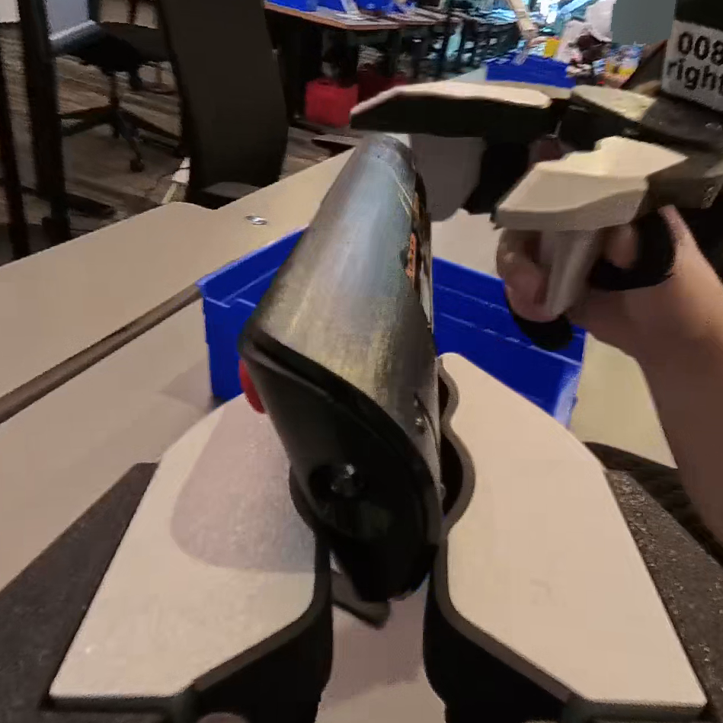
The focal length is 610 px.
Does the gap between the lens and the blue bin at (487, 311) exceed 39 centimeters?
yep
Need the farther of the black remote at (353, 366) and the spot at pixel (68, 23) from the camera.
the spot at pixel (68, 23)
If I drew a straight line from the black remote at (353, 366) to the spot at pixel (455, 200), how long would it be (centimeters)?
23.6 centimeters
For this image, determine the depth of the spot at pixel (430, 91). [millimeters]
253 millimeters
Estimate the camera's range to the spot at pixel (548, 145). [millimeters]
282 millimeters
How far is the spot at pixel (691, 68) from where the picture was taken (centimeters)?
26.9 centimeters
